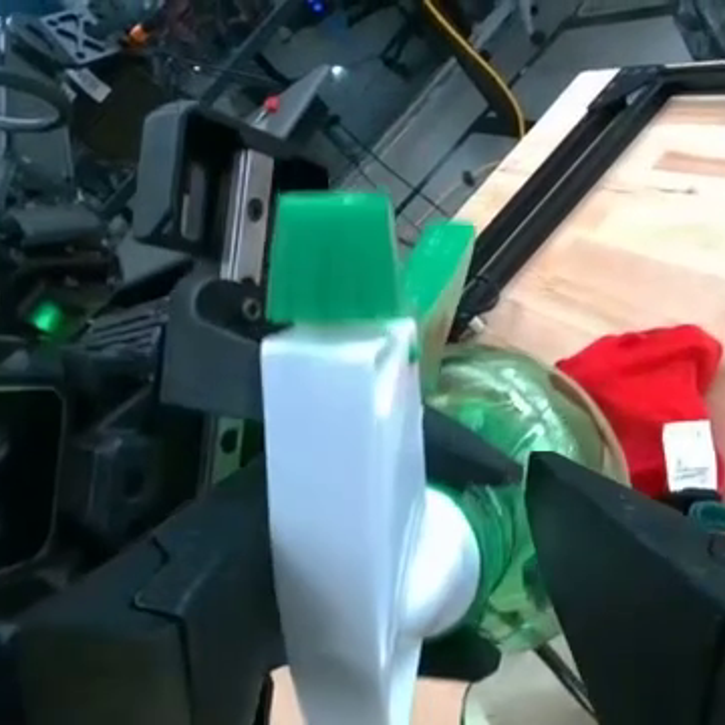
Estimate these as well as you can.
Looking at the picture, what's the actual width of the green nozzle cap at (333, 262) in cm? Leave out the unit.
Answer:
1.4
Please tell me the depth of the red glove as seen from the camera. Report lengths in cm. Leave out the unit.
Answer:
41.1
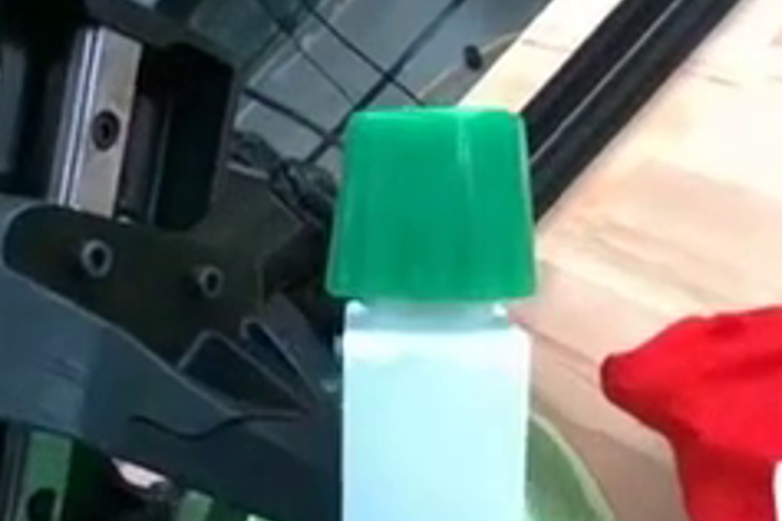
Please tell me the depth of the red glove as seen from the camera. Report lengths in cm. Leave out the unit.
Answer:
41.0
